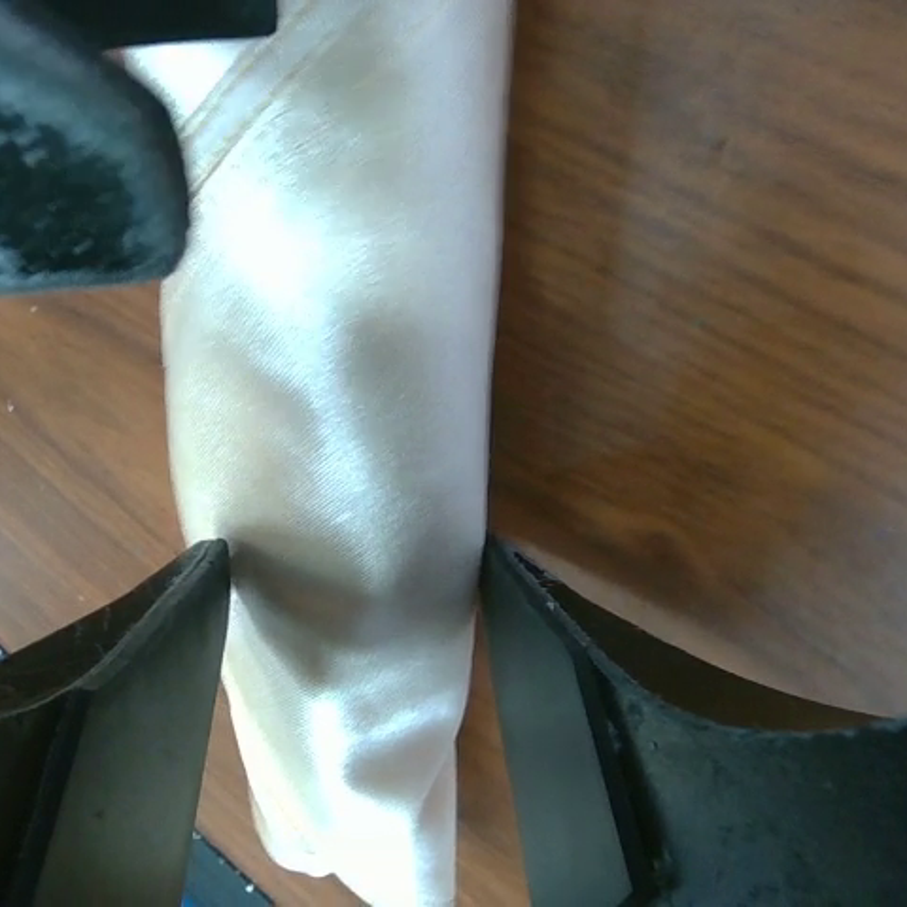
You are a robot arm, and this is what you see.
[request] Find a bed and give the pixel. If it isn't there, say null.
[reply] null
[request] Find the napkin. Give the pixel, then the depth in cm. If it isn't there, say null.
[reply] (344, 378), 12.2 cm
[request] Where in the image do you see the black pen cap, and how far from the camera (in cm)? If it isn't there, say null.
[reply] null
